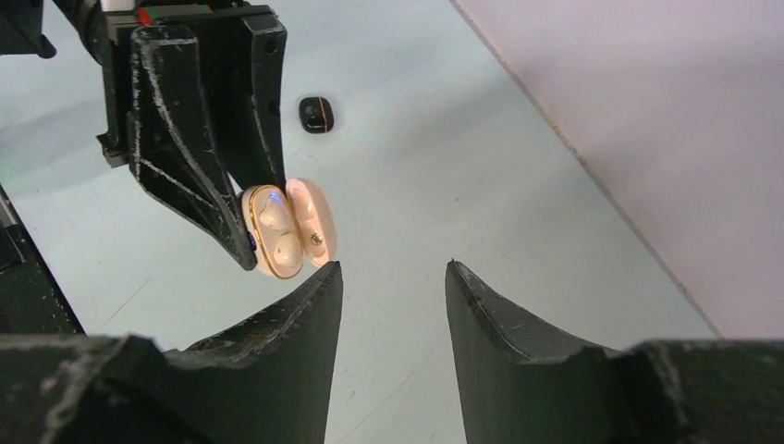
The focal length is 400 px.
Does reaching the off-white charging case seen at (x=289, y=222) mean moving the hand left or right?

left

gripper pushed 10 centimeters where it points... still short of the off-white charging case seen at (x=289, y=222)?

nope

